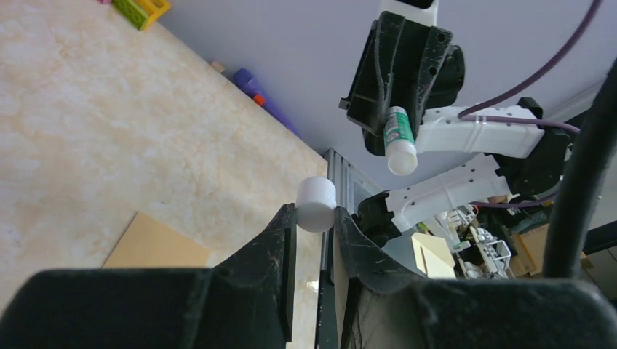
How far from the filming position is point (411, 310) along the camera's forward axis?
0.142 ft

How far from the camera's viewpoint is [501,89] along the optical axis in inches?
29.51

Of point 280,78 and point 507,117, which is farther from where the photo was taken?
point 280,78

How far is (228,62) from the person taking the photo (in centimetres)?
75.9

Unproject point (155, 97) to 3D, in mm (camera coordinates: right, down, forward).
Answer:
(-268, -131, 529)

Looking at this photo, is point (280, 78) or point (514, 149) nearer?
point (514, 149)

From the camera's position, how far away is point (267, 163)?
0.653m

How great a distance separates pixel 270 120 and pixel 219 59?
0.635ft

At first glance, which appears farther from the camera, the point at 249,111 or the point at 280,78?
the point at 280,78

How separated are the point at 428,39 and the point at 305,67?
1.703 ft

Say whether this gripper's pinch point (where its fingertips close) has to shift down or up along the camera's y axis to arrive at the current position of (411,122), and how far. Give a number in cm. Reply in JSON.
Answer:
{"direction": "up", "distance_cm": 5.9}

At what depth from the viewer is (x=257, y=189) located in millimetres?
589

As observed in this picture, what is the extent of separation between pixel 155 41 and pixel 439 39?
547 millimetres

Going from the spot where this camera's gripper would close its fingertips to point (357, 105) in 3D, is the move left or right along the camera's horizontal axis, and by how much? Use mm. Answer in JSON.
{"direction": "right", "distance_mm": 41}

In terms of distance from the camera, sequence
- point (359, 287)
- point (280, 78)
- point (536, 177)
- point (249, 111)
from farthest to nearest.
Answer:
point (280, 78), point (249, 111), point (536, 177), point (359, 287)

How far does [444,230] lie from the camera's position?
107.9cm

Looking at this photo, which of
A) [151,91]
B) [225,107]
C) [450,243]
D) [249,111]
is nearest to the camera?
[151,91]

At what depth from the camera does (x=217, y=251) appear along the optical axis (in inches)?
18.03

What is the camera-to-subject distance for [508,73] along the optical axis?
0.723 m

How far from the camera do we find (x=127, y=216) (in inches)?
15.37

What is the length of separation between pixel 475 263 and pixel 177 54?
3.255 metres

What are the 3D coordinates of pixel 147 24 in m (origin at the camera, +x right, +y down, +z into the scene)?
(-0.317, -0.287, 0.594)

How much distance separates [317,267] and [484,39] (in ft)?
1.979

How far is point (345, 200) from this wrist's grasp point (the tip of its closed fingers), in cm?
65.3

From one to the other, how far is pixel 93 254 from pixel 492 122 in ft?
1.735

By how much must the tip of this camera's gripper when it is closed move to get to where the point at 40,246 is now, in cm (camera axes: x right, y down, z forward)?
(-27.5, 5.3, 16.3)

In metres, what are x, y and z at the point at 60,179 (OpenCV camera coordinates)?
(-0.292, 0.005, 0.358)
